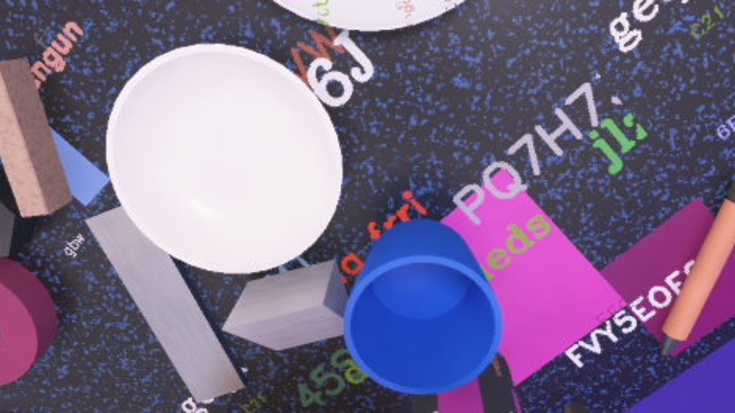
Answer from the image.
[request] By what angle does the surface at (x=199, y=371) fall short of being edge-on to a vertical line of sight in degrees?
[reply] Approx. 90°.
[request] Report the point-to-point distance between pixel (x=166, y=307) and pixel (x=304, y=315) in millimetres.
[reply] Approx. 87 mm.
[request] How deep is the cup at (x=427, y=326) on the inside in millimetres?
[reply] Approx. 52 mm.
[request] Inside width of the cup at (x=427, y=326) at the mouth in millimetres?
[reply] Approx. 62 mm.
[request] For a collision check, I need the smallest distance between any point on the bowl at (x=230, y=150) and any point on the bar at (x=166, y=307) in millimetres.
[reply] Approx. 12 mm.
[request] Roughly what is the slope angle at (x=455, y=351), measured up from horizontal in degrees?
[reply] Approx. 84°.
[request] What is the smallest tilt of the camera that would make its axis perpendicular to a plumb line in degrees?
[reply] Approx. 70°.
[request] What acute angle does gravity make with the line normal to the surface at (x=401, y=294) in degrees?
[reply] Approx. 0°.
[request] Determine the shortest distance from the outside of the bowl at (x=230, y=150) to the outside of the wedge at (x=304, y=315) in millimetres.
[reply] Approx. 13 mm.
